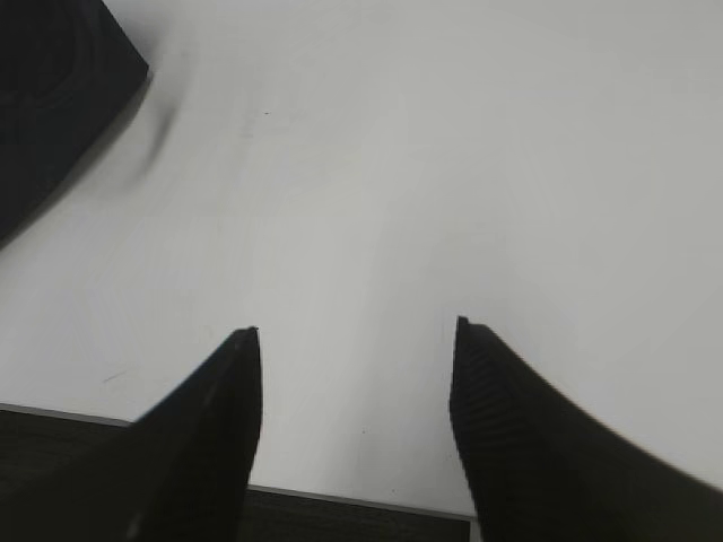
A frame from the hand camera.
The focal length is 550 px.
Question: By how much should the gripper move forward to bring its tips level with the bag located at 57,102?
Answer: 11.7 in ahead.

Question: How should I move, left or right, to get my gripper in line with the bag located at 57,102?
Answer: That's left.

